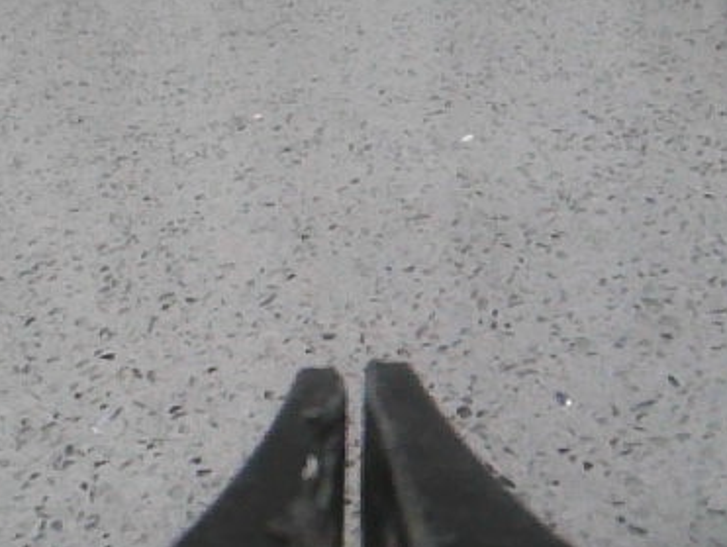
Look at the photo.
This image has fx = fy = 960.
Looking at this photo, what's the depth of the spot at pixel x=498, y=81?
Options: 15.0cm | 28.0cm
28.0cm

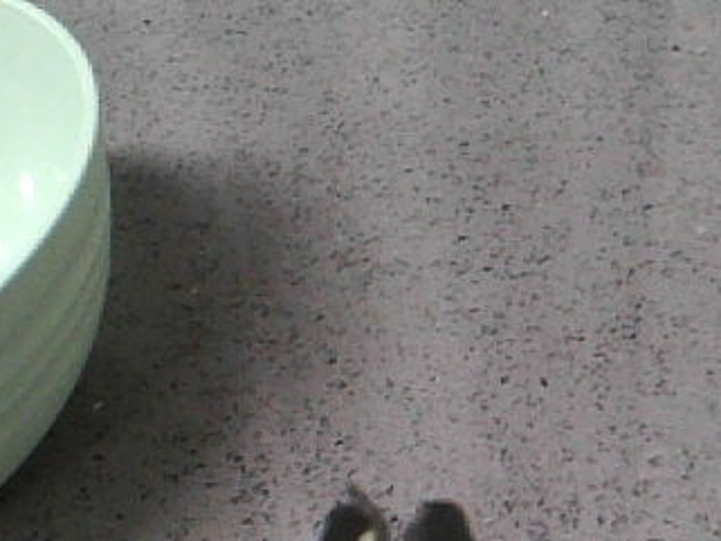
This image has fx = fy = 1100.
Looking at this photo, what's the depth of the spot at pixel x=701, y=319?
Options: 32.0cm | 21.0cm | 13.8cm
32.0cm

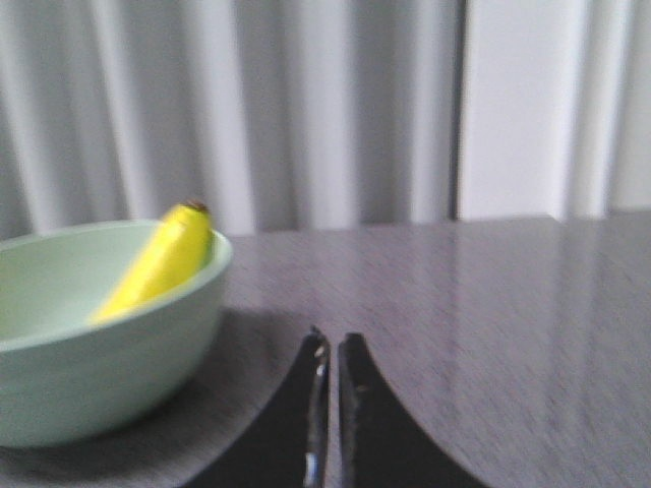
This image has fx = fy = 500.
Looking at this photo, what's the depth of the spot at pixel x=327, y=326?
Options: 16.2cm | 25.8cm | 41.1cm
41.1cm

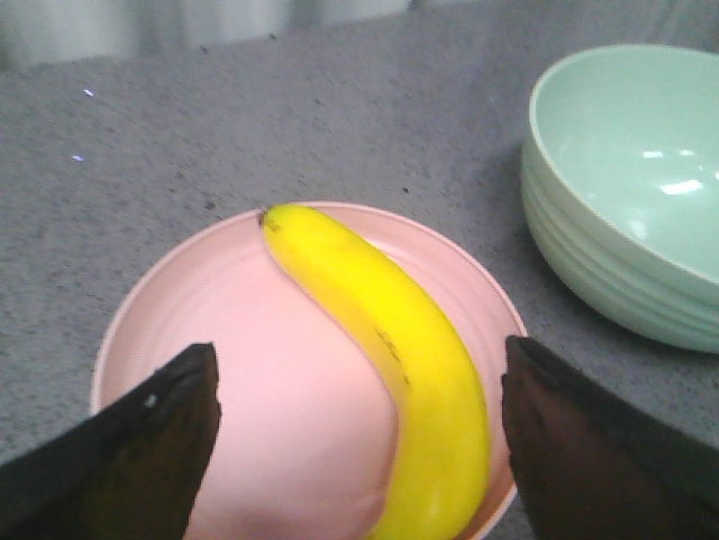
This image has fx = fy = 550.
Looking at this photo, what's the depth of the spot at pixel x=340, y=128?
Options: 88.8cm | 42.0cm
42.0cm

